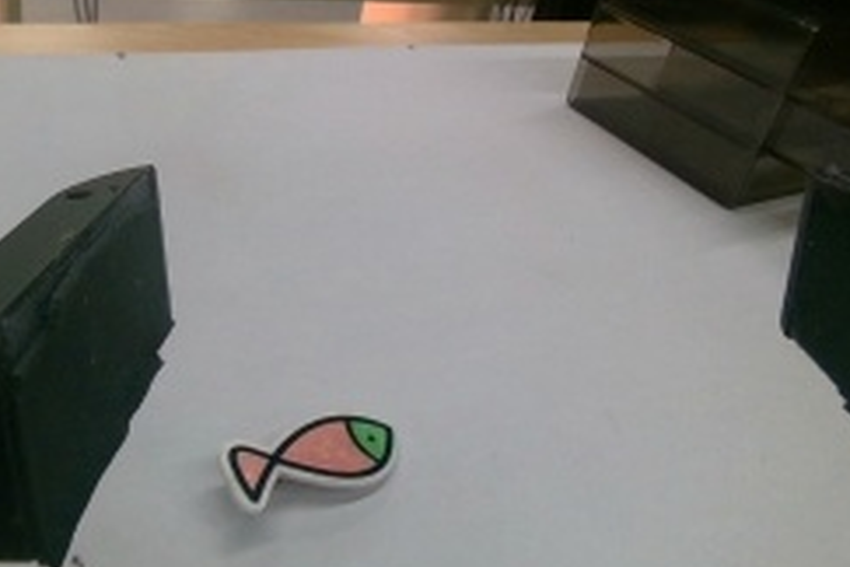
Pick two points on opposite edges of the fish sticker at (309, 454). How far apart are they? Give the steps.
Physical span ≈ 1.6 cm
Opposite edges: (302, 427), (317, 484)
Span in the image = √((317 − 302)² + (484 − 427)²) = 59 px
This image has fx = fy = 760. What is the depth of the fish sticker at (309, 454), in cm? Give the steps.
Distance = focal length × physical span / span in the image = 760 × 1.6 / 59 = 20.6 cm
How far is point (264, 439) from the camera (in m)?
0.21
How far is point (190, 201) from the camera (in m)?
0.31
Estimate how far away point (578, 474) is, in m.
0.23
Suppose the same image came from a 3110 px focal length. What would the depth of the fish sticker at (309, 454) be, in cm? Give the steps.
Distance = focal length × physical span / span in the image = 3110 × 1.6 / 59 = 84.3 cm
